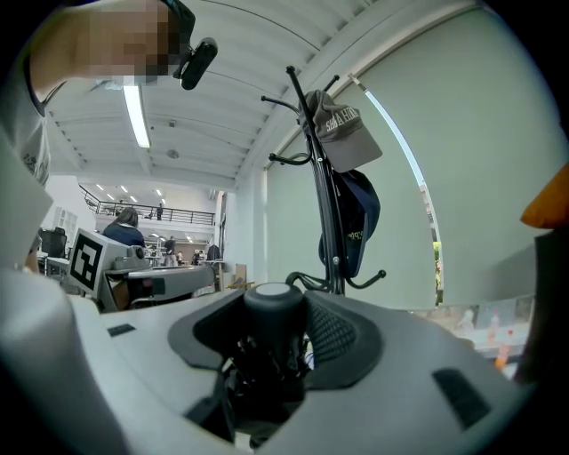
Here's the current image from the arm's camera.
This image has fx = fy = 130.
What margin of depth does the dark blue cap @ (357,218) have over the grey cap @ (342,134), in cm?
approx. 5.4 centimeters
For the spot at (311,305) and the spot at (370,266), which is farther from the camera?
the spot at (370,266)
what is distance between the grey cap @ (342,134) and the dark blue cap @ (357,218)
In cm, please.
approx. 19.1 centimeters
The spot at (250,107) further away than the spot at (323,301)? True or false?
true
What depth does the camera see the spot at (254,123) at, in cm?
approx. 165.6 centimeters
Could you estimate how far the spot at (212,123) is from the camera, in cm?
approx. 155.0 centimeters
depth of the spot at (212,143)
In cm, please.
approx. 190.9 centimeters
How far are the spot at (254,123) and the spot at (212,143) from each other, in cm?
approx. 81.8 centimeters
